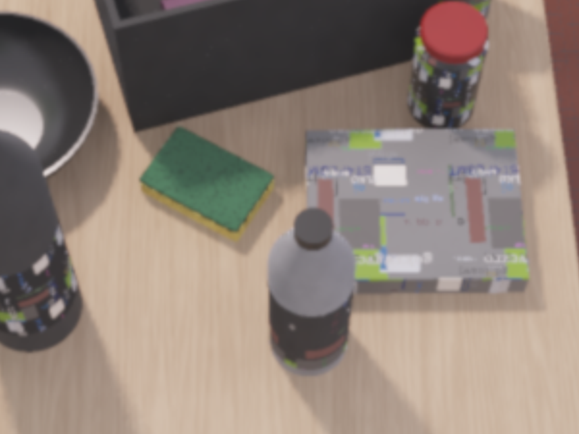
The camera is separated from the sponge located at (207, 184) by 1.26 metres.
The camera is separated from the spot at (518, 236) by 1.23 metres.
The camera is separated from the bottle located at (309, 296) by 1.06 metres.
